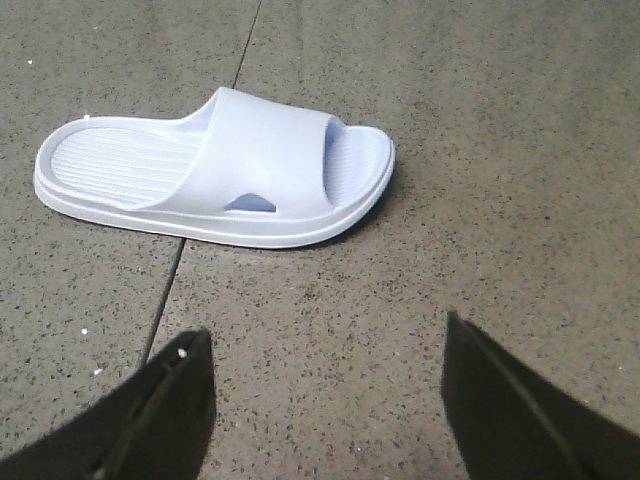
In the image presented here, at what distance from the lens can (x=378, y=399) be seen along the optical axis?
0.824 feet

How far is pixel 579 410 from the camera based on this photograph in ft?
0.249

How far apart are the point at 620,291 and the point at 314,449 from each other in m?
0.201

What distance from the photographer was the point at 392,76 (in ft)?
1.443

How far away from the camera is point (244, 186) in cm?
29.5

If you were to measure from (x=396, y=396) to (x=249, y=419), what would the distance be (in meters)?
0.075

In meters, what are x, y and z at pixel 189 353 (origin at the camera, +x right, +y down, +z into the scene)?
(-0.025, 0.025, 0.099)

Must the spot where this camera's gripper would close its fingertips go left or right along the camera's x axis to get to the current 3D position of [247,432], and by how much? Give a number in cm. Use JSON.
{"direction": "left", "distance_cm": 3.7}

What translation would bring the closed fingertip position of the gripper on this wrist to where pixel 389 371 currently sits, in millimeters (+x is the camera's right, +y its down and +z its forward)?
(35, 44, 144)

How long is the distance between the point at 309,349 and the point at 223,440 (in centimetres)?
6.2

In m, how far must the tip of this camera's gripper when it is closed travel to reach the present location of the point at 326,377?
0.149

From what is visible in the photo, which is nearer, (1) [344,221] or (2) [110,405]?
(2) [110,405]

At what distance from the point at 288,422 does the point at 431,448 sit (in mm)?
70

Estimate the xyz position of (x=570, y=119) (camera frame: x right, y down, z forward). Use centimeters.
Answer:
(20.4, -8.7, 39.9)

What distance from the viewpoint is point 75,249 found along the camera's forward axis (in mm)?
314

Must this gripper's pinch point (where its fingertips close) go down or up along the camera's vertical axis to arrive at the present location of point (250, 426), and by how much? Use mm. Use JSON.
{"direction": "down", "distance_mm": 65}

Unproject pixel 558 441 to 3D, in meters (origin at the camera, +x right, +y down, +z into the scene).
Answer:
(0.033, 0.029, 0.068)

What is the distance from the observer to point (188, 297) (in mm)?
291

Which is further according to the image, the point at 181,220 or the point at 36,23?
the point at 36,23

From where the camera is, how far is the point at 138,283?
0.297 metres

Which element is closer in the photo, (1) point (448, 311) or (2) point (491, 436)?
(2) point (491, 436)

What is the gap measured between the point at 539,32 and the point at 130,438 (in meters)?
0.531

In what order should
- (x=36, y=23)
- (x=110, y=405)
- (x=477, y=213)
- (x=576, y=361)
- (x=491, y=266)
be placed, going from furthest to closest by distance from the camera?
(x=36, y=23) → (x=477, y=213) → (x=491, y=266) → (x=576, y=361) → (x=110, y=405)

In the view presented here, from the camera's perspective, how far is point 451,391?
0.109m

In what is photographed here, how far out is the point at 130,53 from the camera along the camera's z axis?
0.463 meters

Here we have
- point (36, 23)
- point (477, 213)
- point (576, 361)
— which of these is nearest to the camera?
point (576, 361)

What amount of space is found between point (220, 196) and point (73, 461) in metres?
0.235
